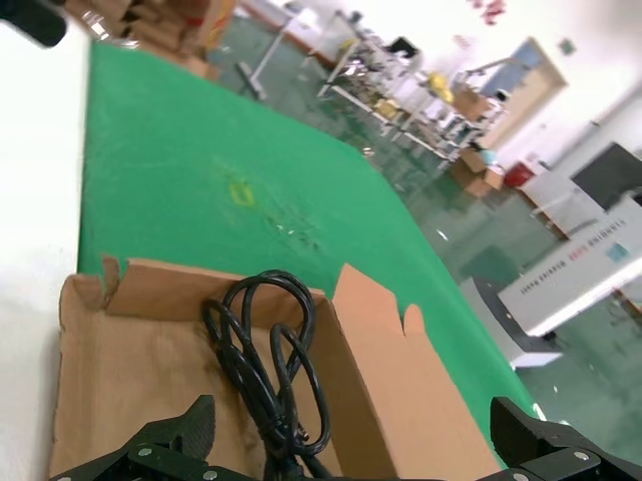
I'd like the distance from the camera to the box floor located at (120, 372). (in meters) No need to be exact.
0.25 meters from the camera.
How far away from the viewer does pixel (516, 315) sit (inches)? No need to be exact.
Maybe 88 inches.
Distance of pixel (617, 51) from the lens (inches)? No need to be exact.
That's 226 inches.
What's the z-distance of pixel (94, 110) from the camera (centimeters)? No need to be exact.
I'd say 43 centimeters.
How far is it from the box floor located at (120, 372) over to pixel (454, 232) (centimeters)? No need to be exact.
Best guess: 382 centimeters.
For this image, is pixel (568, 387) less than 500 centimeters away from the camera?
yes
